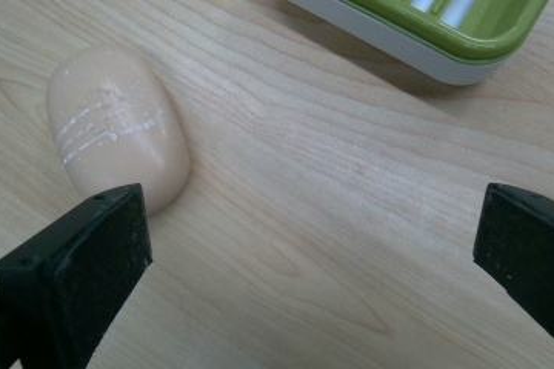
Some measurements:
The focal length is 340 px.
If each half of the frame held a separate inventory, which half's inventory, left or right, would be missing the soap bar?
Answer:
right
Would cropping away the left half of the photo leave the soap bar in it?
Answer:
no
